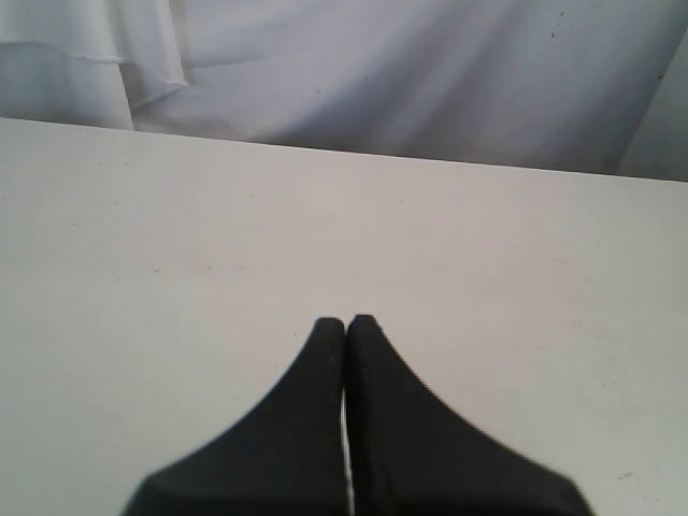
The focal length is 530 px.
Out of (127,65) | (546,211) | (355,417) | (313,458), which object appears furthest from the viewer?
(127,65)

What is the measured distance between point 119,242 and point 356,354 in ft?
1.421

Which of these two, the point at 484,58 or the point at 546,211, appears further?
the point at 484,58

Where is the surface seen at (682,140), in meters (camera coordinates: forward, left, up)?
(0.846, -0.538, 0.148)

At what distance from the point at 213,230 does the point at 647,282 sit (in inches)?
16.10

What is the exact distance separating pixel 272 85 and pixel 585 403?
2.145 feet

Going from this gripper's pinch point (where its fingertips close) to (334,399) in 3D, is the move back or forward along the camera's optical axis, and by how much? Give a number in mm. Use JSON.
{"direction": "back", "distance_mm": 39}

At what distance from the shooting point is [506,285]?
47.1cm

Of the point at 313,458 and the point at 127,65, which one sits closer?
the point at 313,458

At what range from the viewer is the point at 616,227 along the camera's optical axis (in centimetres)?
58.1

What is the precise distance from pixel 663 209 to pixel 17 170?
735 millimetres

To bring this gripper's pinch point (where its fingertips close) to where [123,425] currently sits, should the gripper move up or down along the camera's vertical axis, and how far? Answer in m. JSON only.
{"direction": "down", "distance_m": 0.082}

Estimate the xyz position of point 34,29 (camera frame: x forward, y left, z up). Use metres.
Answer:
(0.754, 0.433, 0.289)

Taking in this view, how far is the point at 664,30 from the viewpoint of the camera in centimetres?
80.9

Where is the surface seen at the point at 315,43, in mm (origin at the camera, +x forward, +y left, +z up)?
(808, 40, 290)

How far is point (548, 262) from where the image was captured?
1.667 feet

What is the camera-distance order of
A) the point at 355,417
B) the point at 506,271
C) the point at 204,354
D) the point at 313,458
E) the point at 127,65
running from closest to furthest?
1. the point at 313,458
2. the point at 355,417
3. the point at 204,354
4. the point at 506,271
5. the point at 127,65

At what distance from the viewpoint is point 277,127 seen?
2.874ft

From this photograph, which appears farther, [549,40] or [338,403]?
[549,40]

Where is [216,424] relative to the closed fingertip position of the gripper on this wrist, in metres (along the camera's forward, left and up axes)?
(0.204, 0.078, -0.083)

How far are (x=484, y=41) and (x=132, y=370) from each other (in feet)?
2.312

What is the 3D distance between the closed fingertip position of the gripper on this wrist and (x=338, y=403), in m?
0.040

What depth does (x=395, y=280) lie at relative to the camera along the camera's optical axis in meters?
0.464

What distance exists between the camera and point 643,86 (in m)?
0.859

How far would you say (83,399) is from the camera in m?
0.331

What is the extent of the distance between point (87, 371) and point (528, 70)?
766 millimetres

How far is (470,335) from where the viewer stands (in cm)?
40.9
